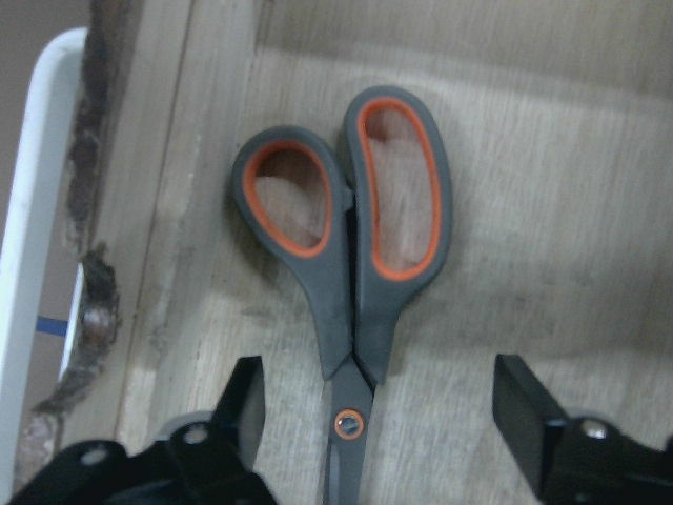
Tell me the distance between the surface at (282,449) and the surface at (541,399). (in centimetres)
~10.6 centimeters

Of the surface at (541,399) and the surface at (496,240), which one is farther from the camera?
the surface at (496,240)

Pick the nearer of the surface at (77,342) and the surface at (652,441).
the surface at (77,342)

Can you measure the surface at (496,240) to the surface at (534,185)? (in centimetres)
~2.4 centimeters

